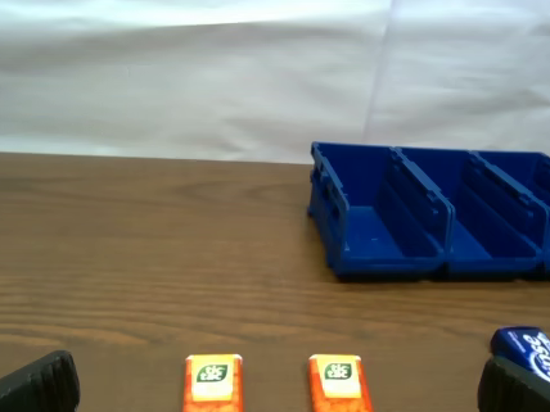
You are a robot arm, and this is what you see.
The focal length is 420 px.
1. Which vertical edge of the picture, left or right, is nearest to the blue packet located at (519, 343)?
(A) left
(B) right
B
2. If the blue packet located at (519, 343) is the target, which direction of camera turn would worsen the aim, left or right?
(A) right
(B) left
B
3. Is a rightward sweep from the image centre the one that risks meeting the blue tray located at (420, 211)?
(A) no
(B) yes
B
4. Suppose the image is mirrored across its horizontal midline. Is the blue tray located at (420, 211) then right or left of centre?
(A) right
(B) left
A
